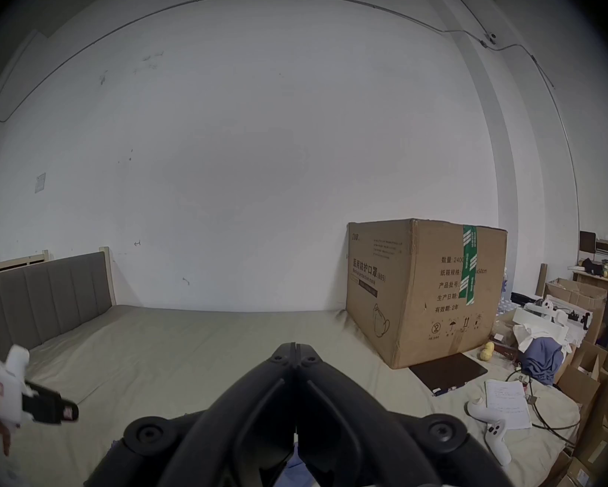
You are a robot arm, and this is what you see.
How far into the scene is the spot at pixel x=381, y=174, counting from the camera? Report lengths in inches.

That's 46.0 in.

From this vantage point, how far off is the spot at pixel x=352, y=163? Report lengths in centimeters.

Close to 114.5 cm.

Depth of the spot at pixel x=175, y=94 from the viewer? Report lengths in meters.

It's 0.984 m away.

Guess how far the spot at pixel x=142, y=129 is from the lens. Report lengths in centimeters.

It's roughly 97.0 cm from the lens.

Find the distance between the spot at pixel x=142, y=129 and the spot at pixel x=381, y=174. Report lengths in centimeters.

My estimate is 154.0 cm.

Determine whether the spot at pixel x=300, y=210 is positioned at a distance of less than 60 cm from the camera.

no

